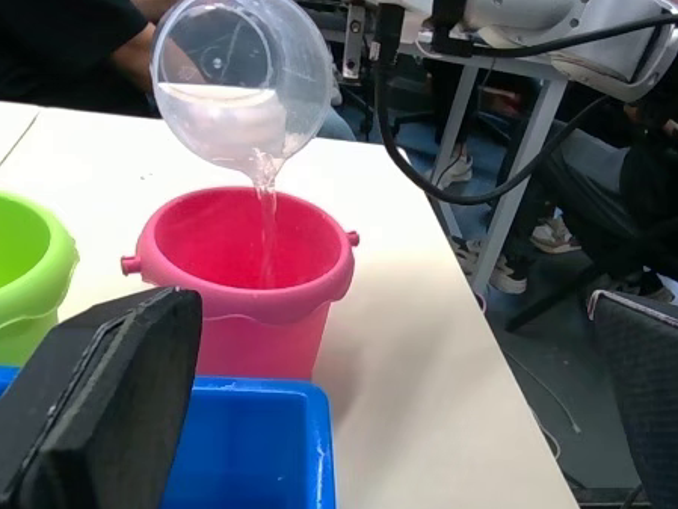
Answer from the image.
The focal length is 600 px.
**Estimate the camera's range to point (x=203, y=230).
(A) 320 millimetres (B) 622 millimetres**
(A) 320 millimetres

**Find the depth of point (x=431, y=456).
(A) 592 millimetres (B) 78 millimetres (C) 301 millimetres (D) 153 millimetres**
(C) 301 millimetres

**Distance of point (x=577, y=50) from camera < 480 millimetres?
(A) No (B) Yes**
(B) Yes

